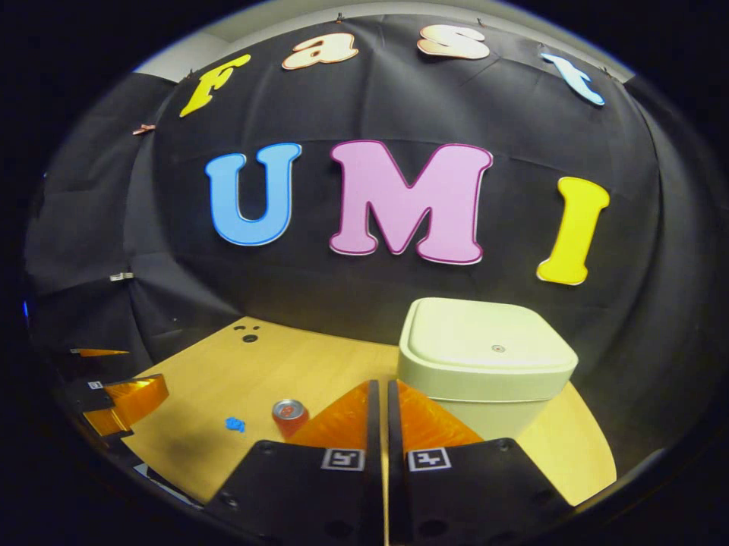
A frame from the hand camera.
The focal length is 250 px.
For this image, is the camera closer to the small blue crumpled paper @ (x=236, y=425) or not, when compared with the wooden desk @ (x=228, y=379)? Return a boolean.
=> true
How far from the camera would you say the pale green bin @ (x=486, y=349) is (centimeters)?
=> approx. 20.4 cm
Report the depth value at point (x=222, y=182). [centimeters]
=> approx. 57.9 cm
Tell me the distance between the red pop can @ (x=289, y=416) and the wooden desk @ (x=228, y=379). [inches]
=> approx. 12.9 in
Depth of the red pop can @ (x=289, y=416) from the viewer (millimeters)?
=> approx. 300 mm
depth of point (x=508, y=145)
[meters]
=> approx. 0.398 m
